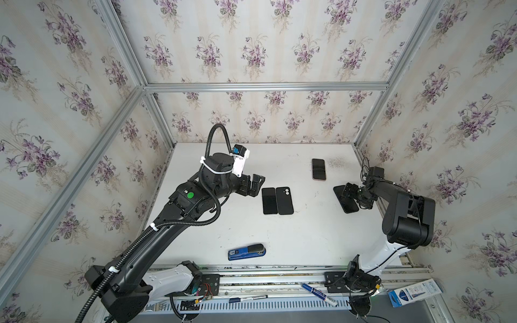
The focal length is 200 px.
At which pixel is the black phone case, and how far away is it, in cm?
(285, 202), 97.9 cm
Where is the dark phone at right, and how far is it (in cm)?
(317, 165), 114.0 cm
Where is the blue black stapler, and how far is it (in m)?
(253, 250), 0.779 m
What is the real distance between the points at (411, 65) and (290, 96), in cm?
55.5
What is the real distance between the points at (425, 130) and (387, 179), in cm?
32.1
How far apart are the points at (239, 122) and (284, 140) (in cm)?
31.0
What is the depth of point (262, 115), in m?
1.162
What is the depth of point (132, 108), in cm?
84.3
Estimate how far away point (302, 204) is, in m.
0.961
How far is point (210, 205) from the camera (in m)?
0.472
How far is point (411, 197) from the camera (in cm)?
53.6
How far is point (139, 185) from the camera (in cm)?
95.6
